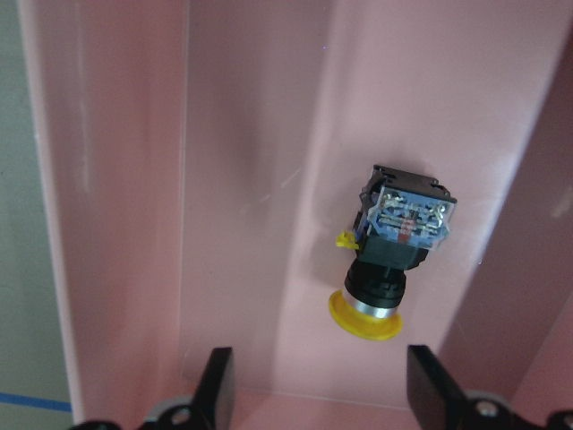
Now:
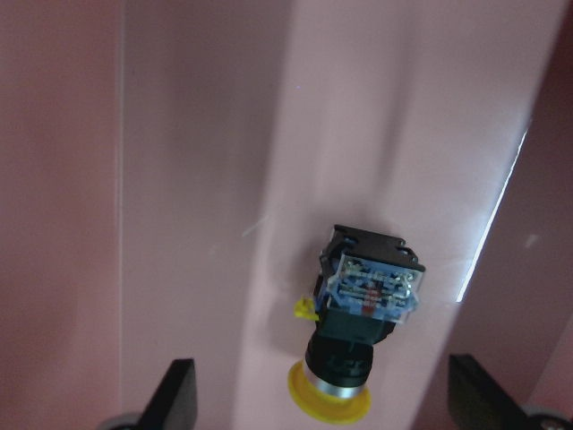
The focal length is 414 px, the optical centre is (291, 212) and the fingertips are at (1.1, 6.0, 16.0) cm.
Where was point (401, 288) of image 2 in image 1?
[434, 218]
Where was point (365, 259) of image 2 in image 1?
[403, 191]
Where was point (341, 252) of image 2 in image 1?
[381, 186]
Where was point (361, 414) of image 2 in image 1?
[394, 332]
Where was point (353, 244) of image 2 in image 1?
[391, 179]
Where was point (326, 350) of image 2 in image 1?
[365, 275]
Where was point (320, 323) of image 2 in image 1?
[360, 250]
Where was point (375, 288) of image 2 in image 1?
[411, 218]
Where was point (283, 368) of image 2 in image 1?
[323, 296]
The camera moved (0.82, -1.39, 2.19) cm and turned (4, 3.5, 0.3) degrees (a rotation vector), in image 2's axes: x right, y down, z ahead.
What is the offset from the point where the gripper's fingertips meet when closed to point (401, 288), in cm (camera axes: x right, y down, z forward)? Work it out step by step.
Same point in image 1: (434, 218)
Lens distortion: small
Without the rotation = (434, 218) rotated by (-4, -3.5, -0.3) degrees = (407, 246)
Shift in y = 246 - 288 = -42 px
Pixels from centre = 246 - 212 = 34 px
Depth = (focal length * move down - pixels from centre * move ahead) / shift = (414 * (-1.39) - 34 * 2.19) / (-42) = (-575.46 - 74.46) / (-42) = -649.92 / (-42) = 15.5 cm
Right of the camera = (x - centre x) * depth / focal length = (401 - 291) * 15.5 / 414 = 4.1 cm
Down from the camera = (y - centre y) * depth / focal length = (288 - 212) * 15.5 / 414 = 2.8 cm
From the fingertips = (right, down, depth) - fingertips = (4.1, 2.8, 15.5) - (1.1, 6.0, 16.0) = (3.0, -3.2, -0.5) cm
Between the fingers? no
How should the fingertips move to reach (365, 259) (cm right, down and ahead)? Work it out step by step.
Same point in image 1: (403, 191)
Lens distortion: small
Without the rotation = (403, 191) rotated by (-4, -3.5, -0.3) degrees = (376, 220)
Shift in y = 220 - 259 = -39 px
Pixels from centre = 220 - 212 = 8 px
Depth = (focal length * move down - pixels from centre * move ahead) / shift = (414 * (-1.39) - 8 * 2.19) / (-39) = (-575.46 - 17.52) / (-39) = -592.98 / (-39) = 15.2 cm
Right of the camera = (x - centre x) * depth / focal length = (365 - 291) * 15.2 / 414 = 2.7 cm
Down from the camera = (y - centre y) * depth / focal length = (259 - 212) * 15.2 / 414 = 1.7 cm
From the fingertips = (right, down, depth) - fingertips = (2.7, 1.7, 15.2) - (1.1, 6.0, 16.0) = (1.6, -4.3, -0.8) cm
Between the fingers? no
